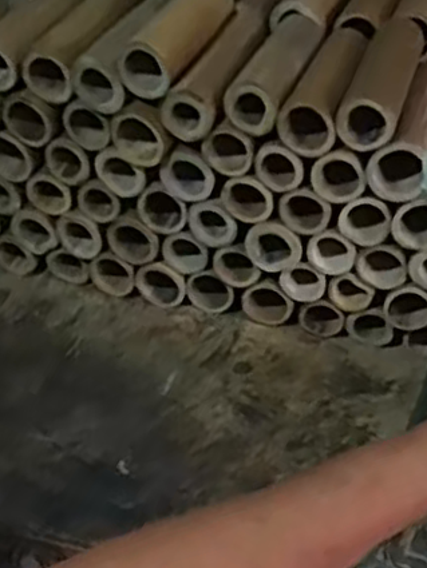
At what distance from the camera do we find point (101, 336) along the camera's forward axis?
90.4cm

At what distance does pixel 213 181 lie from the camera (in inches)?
32.27

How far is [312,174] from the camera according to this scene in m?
0.774

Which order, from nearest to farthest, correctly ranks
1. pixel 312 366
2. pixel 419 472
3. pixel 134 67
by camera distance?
pixel 419 472, pixel 134 67, pixel 312 366

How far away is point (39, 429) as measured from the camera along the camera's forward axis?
0.800m

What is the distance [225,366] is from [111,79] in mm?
304

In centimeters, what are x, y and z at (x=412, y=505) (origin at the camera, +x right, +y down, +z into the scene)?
(10.1, 11.2, 38.9)

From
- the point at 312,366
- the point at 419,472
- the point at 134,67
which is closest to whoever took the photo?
the point at 419,472

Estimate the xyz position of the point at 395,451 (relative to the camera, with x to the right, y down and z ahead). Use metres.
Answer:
(0.092, 0.084, 0.391)

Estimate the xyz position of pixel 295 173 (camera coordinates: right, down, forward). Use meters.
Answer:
(0.078, -0.103, 0.780)

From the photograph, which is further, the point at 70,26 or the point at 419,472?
the point at 70,26

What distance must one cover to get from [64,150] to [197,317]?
0.226 meters

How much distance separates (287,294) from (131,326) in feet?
0.589

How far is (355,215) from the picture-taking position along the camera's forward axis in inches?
31.19

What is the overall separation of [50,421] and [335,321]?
32.5 centimetres

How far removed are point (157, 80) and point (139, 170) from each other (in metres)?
0.102

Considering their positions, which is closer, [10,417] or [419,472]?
[419,472]

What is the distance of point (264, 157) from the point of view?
2.575 ft

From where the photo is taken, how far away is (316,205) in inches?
31.49

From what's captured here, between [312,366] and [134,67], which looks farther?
[312,366]

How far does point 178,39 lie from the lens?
0.790 metres

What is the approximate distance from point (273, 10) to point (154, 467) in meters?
0.501

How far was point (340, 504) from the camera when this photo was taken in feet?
1.256
